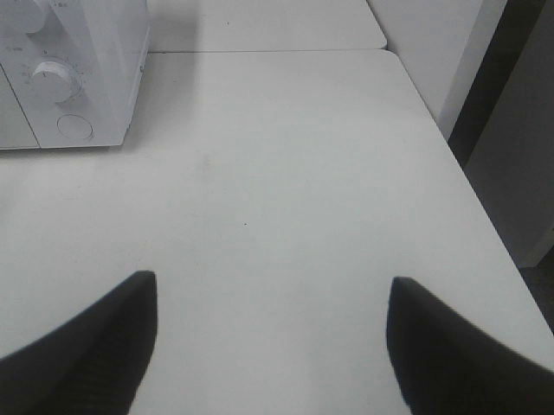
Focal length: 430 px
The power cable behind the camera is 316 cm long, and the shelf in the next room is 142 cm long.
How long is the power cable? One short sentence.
The power cable is 316 cm long.
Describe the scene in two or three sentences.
A mostly empty, smooth white surface fills most of the view. At the top left is part of a grey, box-like object with round, knob-like features on its front. Two dark, blurry gripper fingers reach in from the bottom corners.
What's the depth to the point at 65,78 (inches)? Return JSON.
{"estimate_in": 16.3}
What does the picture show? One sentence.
It shows a nearly bare white surface with part of a grey object at the top left and two dark gripper fingers at the bottom.
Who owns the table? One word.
Unknown.
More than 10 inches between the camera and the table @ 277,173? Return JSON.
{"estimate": true}
